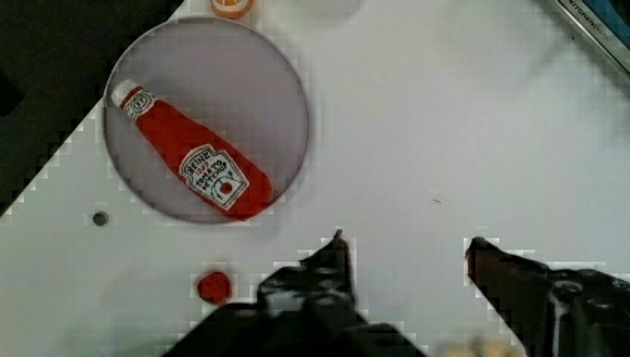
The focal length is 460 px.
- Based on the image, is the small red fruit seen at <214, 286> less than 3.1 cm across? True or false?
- False.
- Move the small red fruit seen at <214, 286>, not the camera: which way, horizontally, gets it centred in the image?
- Right.
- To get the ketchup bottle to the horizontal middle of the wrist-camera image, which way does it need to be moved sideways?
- Right.
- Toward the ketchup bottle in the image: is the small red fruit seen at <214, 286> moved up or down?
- Up.
